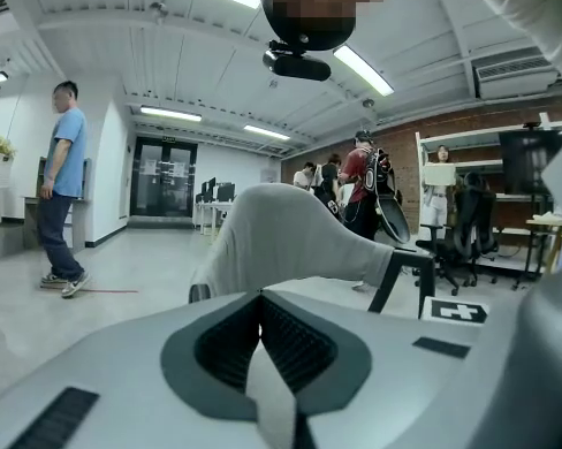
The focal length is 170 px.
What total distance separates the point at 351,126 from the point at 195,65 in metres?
3.783

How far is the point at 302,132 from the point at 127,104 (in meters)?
4.543

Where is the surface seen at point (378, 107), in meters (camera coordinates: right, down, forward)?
(2.159, -2.396, 3.013)

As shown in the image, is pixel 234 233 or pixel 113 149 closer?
pixel 234 233

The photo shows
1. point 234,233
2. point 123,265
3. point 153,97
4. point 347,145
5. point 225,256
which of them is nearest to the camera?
point 225,256

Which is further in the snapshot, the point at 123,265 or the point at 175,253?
the point at 175,253

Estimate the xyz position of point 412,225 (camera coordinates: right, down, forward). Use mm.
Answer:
(2596, 67, 3073)

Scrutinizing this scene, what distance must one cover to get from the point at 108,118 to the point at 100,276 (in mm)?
2610

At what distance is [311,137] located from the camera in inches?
194.82

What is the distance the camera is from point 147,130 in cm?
341.5

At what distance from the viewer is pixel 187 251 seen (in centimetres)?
251.1

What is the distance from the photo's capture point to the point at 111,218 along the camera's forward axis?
8.147ft

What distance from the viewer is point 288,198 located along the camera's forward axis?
48.1 centimetres

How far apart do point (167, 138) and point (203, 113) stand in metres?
1.636

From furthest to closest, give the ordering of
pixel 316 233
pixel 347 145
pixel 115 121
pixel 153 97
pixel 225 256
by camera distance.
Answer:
pixel 347 145 > pixel 153 97 > pixel 115 121 > pixel 316 233 > pixel 225 256

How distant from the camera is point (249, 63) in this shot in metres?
1.971

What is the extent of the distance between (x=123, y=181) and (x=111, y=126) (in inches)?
74.63

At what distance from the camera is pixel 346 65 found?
1948 millimetres

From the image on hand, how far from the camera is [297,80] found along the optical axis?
2413 mm

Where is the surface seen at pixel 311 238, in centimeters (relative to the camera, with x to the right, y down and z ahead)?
(8.7, 4.1, 49.5)

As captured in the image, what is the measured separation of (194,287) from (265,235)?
25.9 cm

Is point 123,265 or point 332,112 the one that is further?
point 332,112

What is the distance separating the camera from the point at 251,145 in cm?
498.2
